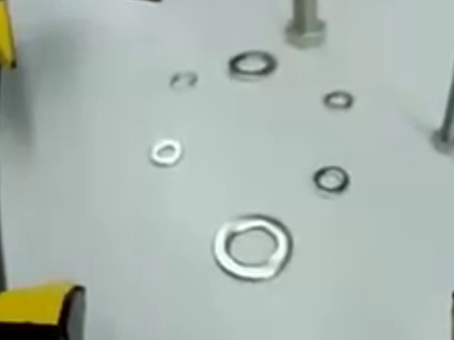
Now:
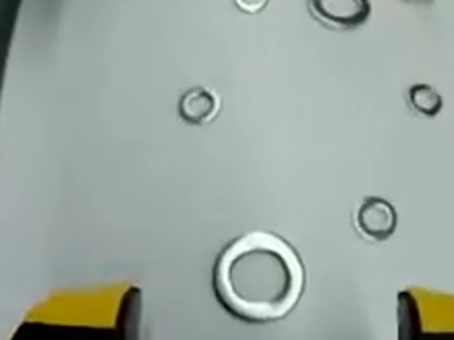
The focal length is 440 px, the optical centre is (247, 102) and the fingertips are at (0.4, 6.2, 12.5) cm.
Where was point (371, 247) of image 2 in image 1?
[332, 200]
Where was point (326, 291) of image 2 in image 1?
[309, 243]
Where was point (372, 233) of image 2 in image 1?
[330, 190]
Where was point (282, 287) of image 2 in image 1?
[273, 248]
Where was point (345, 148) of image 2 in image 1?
[288, 146]
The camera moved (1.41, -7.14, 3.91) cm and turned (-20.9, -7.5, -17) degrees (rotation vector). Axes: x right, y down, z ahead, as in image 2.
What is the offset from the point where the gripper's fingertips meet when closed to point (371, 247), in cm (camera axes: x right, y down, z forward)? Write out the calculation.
Match in image 1: (332, 200)
Lens distortion: large, but it mostly cancels out here
Without the rotation = (332, 200) rotated by (20.9, 7.5, 17) degrees = (381, 70)
Shift in y = 70 - 247 = -177 px
Pixels from centre = 70 - 102 = -32 px
Depth = (focal length * move down - pixels from centre * move ahead) / shift = (440 * (-7.14) - (-32) * 3.91) / (-177) = (-3141.6 - (-125.12)) / (-177) = -3016.48 / (-177) = 17.0 cm
Right of the camera ≈ 5.1 cm
Down from the camera ≈ 6.0 cm
Offset = (right, down, depth) - fingertips = (5.1, 6.0, 17.0) - (0.4, 6.2, 12.5) = (4.7, -0.2, 4.5) cm
Is that point where the fingertips would close? no
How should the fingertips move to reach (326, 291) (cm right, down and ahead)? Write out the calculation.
Match in image 1: (309, 243)
Lens distortion: large, but it mostly cancels out here
Without the rotation = (309, 243) rotated by (20.9, 7.5, 17) degrees = (344, 101)
Shift in y = 101 - 291 = -190 px
Pixels from centre = 101 - 102 = -1 px
Depth = (focal length * move down - pixels from centre * move ahead) / shift = (440 * (-7.14) - (-1) * 3.91) / (-190) = (-3141.6 - (-3.91)) / (-190) = -3137.69 / (-190) = 16.5 cm
Right of the camera ≈ 3.2 cm
Down from the camera ≈ 7.6 cm
Offset = (right, down, depth) - fingertips = (3.2, 7.6, 16.5) - (0.4, 6.2, 12.5) = (2.8, 1.4, 4.0) cm
Is that point where the fingertips would close? no
